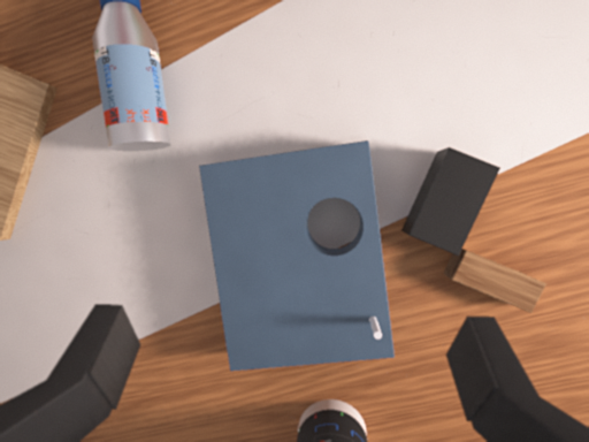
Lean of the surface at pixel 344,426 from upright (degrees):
0
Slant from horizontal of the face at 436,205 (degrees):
0
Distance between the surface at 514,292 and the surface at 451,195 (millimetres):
93
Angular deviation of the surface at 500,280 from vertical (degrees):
90
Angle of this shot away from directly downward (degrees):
8
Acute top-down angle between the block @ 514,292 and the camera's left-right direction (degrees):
22
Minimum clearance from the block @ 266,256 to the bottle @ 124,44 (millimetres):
36
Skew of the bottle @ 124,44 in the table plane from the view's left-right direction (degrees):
84
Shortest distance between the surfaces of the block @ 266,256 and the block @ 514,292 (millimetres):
53
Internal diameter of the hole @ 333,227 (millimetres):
45
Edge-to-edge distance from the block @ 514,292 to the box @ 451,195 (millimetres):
7
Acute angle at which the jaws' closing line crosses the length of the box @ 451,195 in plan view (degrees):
69
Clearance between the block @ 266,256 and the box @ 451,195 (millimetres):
22
